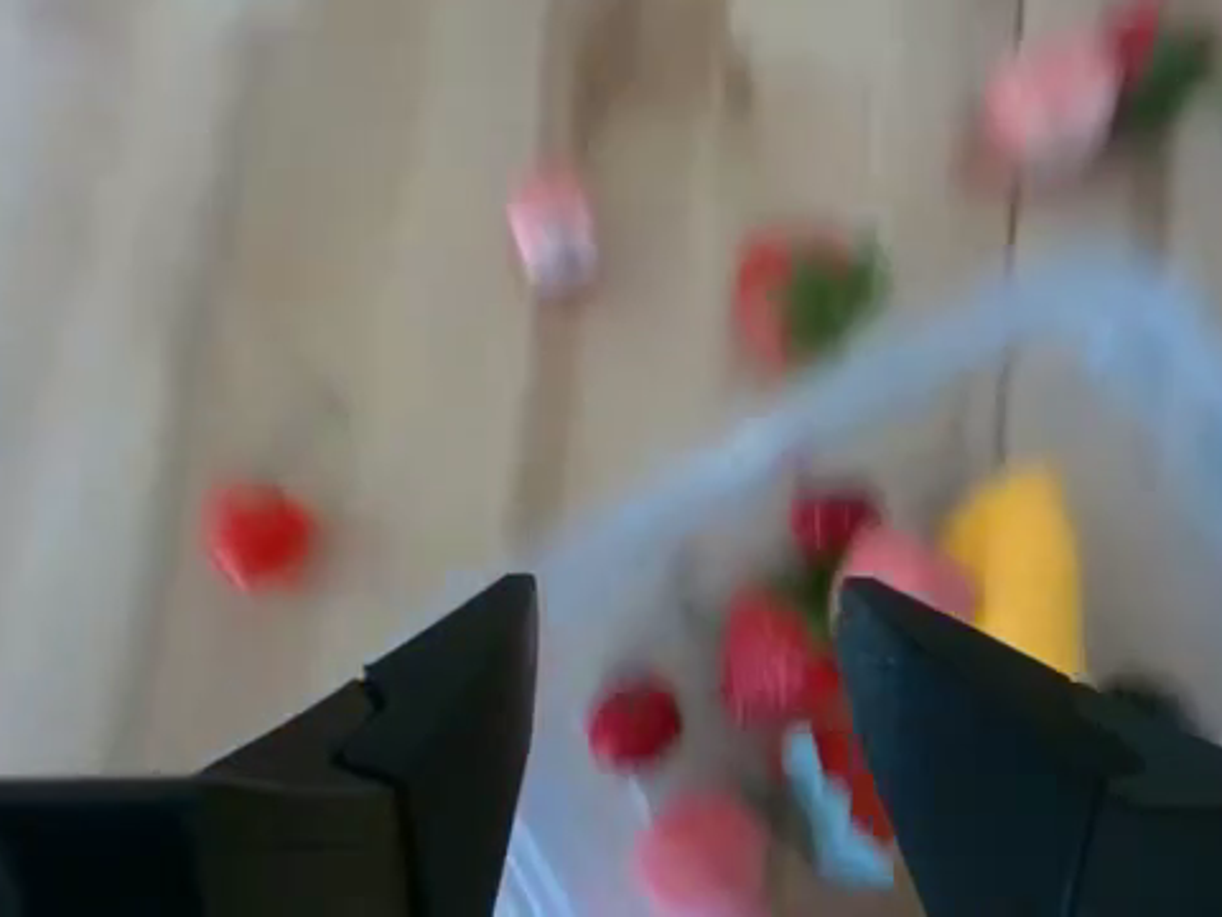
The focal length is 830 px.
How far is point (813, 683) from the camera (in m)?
0.191
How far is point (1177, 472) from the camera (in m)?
0.221
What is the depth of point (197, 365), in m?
0.268
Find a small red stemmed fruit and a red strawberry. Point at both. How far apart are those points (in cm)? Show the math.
Small red stemmed fruit: at (260, 520), depth ≈ 22.0 cm
Red strawberry: at (635, 727), depth ≈ 21.2 cm
Gap in the image plane ≈ 11.3 cm
Depth gap = 22.0 − 21.2 = 0.8 cm
Total distance = √(gap in the image plane² + depth gap²) = √(11.3² + 0.8²) = 11.3 cm
